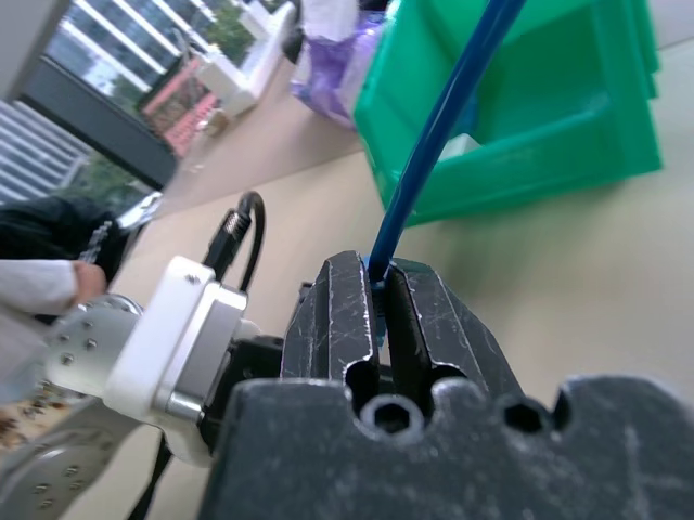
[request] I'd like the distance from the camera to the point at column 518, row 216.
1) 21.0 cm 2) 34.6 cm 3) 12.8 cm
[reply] 1
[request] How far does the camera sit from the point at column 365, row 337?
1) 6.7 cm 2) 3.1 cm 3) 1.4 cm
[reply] 1
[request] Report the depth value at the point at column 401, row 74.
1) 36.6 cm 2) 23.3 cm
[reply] 2
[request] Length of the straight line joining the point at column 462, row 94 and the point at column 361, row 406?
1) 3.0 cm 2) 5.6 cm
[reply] 2
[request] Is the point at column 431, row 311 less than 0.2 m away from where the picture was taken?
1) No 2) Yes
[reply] 2
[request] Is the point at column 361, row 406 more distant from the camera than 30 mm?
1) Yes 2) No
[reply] 1
